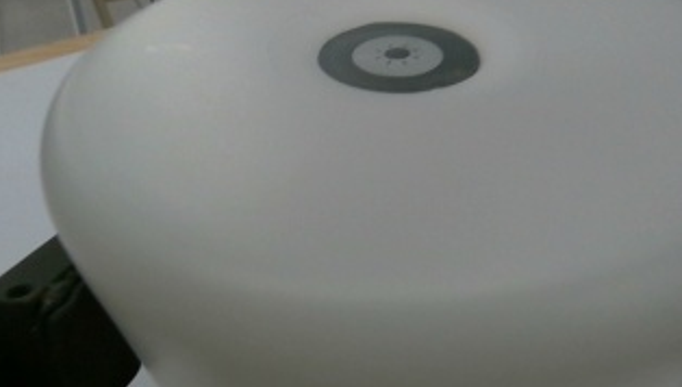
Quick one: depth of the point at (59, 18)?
213.6 centimeters
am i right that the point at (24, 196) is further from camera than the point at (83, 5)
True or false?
False
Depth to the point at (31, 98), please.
30.1 centimeters
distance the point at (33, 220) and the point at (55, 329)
17.8 centimeters
